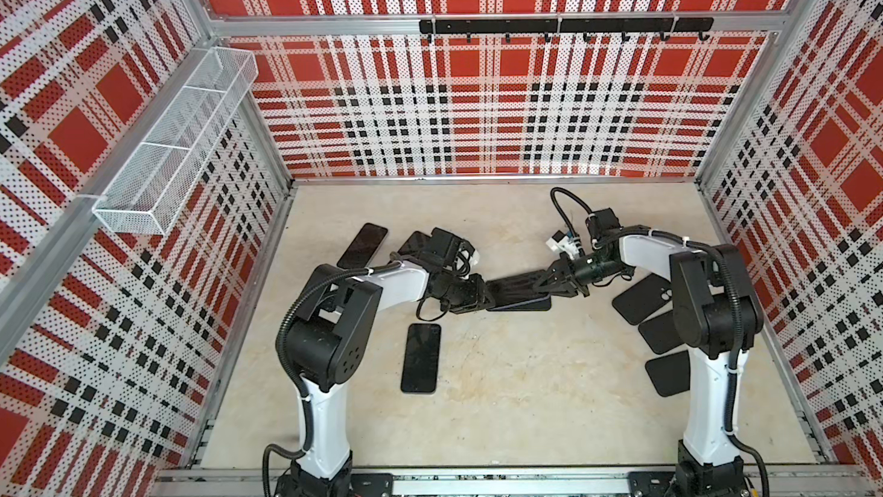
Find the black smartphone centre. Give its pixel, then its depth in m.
(419, 375), 0.883 m
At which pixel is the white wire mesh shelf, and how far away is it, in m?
(145, 196), 0.692 m
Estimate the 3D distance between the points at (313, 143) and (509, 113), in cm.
52.7
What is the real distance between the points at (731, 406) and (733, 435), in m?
0.045
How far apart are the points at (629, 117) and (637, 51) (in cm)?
18.9
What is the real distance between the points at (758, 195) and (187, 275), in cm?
125.4
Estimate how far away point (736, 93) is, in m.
1.060
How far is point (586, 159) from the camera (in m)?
1.250
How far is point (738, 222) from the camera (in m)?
1.125
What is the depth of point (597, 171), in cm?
127.4
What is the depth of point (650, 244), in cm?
69.6
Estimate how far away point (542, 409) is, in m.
0.847
